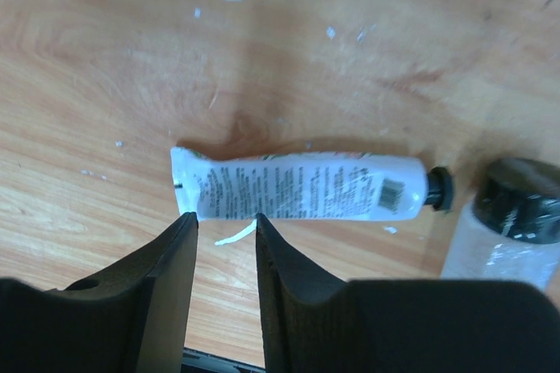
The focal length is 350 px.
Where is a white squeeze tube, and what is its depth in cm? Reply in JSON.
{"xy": [353, 186], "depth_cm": 13.9}
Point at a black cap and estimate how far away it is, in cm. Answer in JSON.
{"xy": [528, 194], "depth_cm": 11.8}
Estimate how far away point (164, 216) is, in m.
0.176
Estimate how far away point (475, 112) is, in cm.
13.4
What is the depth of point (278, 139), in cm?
14.8
